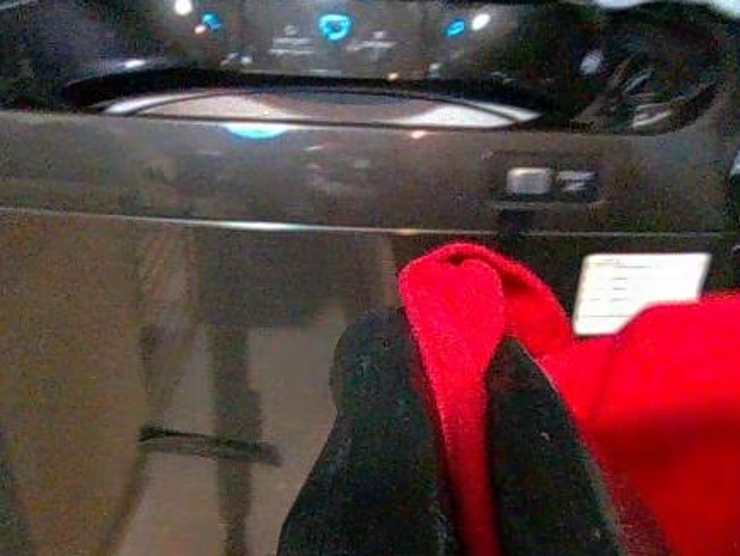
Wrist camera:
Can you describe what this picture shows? A black gripper holds a piece of red fabric in front of a shiny dark appliance with blue lights along its top.
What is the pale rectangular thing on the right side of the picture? A white label with lines
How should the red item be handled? Pinch a fold and lift gently
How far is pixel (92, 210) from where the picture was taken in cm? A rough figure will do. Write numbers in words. Thirty-five centimetres
